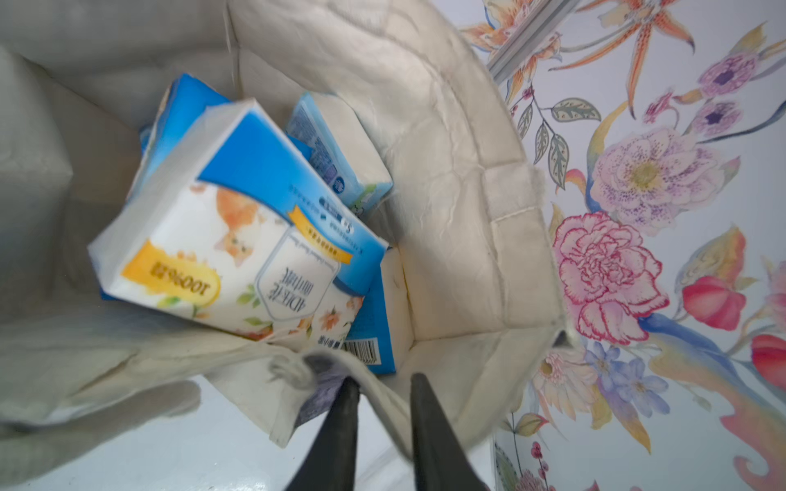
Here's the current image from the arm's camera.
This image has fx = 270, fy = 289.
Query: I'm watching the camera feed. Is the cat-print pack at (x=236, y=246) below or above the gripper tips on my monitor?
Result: Above.
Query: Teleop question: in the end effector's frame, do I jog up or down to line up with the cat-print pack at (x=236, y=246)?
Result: up
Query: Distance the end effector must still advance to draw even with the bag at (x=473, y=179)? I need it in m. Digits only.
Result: 0.117
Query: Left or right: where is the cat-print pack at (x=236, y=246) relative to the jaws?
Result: left
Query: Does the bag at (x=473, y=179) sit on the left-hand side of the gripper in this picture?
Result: No.
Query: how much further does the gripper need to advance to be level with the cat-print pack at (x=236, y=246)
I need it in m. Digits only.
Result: 0.046
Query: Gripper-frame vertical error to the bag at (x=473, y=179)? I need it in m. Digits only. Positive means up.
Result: 0.037
